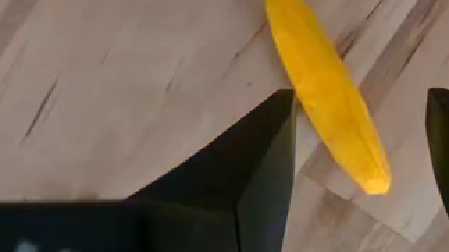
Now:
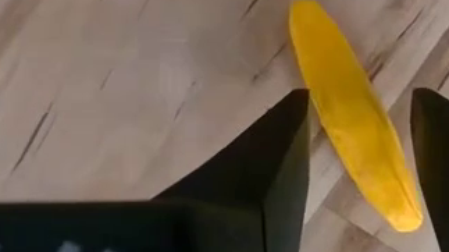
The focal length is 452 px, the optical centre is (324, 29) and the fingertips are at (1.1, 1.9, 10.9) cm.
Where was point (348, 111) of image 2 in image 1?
[320, 83]
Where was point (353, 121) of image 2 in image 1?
[324, 92]
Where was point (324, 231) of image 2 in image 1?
[302, 197]
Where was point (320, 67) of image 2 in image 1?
[295, 45]
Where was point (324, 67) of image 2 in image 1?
[299, 45]
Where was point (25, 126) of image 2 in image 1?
[33, 100]
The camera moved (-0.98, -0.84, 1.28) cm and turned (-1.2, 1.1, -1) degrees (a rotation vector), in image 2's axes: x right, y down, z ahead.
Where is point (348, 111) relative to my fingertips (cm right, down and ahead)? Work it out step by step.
In image 1: (320, 83)
Lens distortion: small
Without the rotation = (320, 83) rotated by (1.2, -1.1, 1) degrees = (310, 73)
Parallax in x = 310 - 348 = -38 px
Pixels from centre = 310 - 324 = -14 px
Depth = (focal length * move right - pixels from centre * move ahead) / parallax = (452 * (-0.98) - (-14) * 1.28) / (-38) = (-442.96 - (-17.92)) / (-38) = -425.04 / (-38) = 11.2 cm
Right of the camera = (x - centre x) * depth / focal length = (348 - 324) * 11.2 / 452 = 0.6 cm
Down from the camera = (y - centre y) * depth / focal length = (111 - 29) * 11.2 / 452 = 2.0 cm
Offset = (right, down, depth) - fingertips = (0.6, 2.0, 11.2) - (1.1, 1.9, 10.9) = (-0.5, 0.1, 0.3) cm
Would the fingertips close on that exact spot? yes
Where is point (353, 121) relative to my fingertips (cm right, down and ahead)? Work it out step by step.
In image 1: (324, 92)
Lens distortion: small
Without the rotation = (324, 92) rotated by (1.2, -1.1, 1) degrees = (314, 82)
Parallax in x = 314 - 353 = -39 px
Pixels from centre = 314 - 324 = -10 px
Depth = (focal length * move right - pixels from centre * move ahead) / parallax = (452 * (-0.98) - (-10) * 1.28) / (-39) = (-442.96 - (-12.8)) / (-39) = -430.16 / (-39) = 11.0 cm
Right of the camera = (x - centre x) * depth / focal length = (353 - 324) * 11.0 / 452 = 0.7 cm
Down from the camera = (y - centre y) * depth / focal length = (121 - 29) * 11.0 / 452 = 2.2 cm
Offset = (right, down, depth) - fingertips = (0.7, 2.2, 11.0) - (1.1, 1.9, 10.9) = (-0.4, 0.3, 0.1) cm
Would the fingertips close on that exact spot? yes
